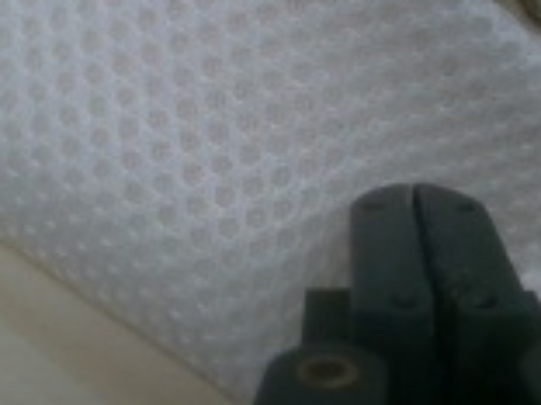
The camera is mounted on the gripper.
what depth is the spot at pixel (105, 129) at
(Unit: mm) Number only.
117
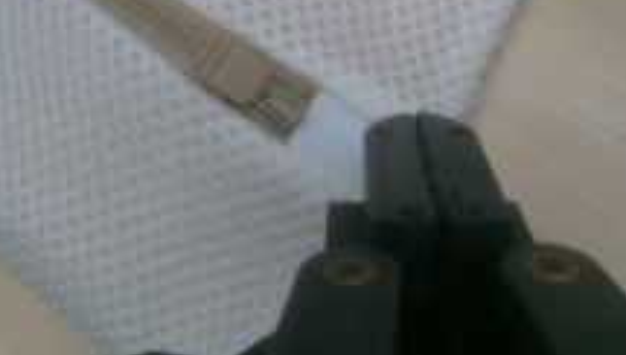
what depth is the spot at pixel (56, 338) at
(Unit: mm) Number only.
154
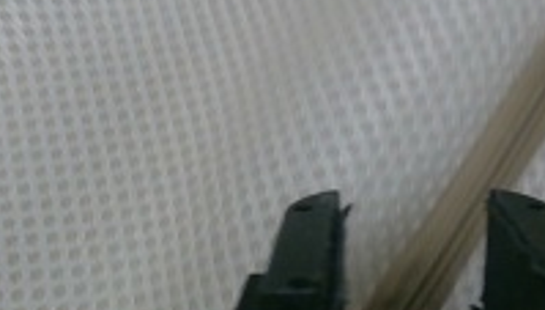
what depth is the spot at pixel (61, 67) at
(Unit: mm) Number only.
163
